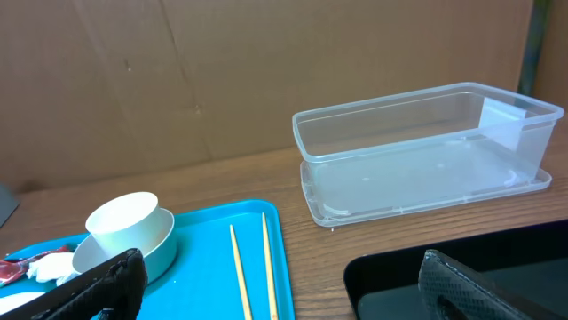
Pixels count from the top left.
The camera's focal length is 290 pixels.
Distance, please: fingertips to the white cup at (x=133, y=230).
27.1 centimeters
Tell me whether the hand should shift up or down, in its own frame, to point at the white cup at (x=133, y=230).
down
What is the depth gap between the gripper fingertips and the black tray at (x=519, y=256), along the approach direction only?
14.2 centimeters
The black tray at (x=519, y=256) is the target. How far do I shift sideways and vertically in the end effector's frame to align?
22.9 centimeters right, 12.9 centimeters down
